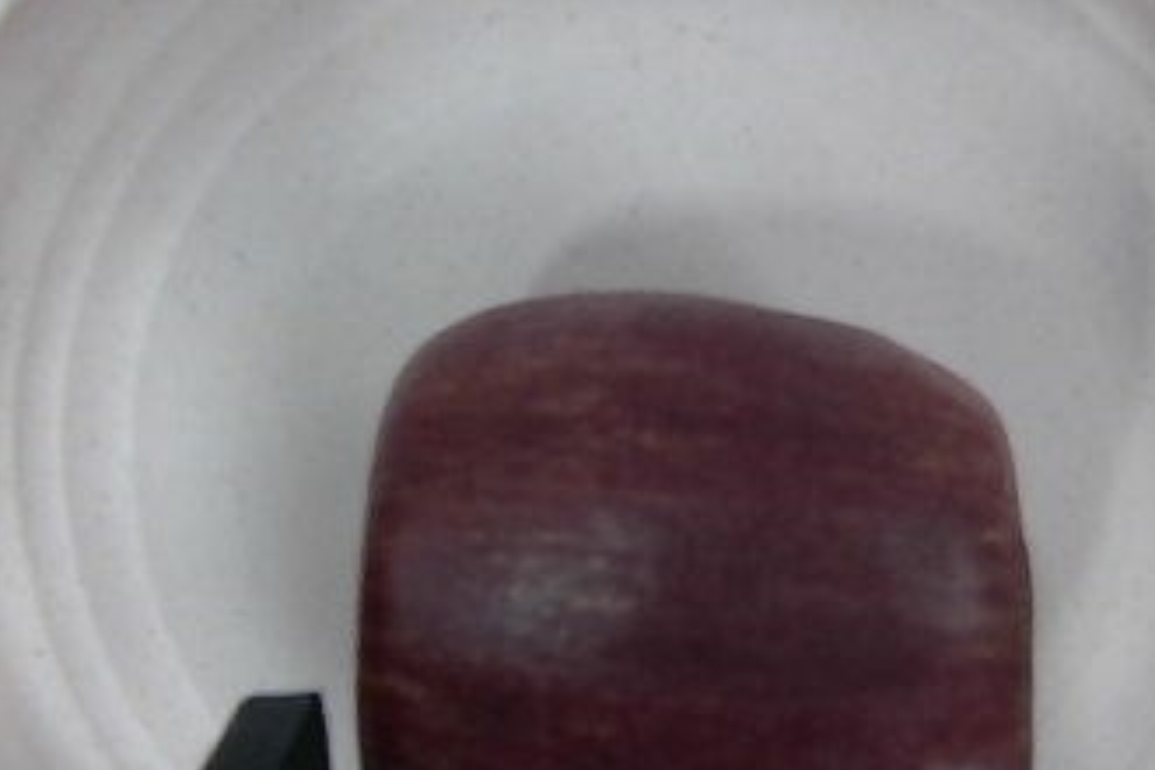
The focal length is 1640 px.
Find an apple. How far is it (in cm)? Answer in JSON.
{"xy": [698, 568], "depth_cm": 14.1}
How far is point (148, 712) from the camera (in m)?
0.22
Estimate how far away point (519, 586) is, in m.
0.14
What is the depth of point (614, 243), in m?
0.20
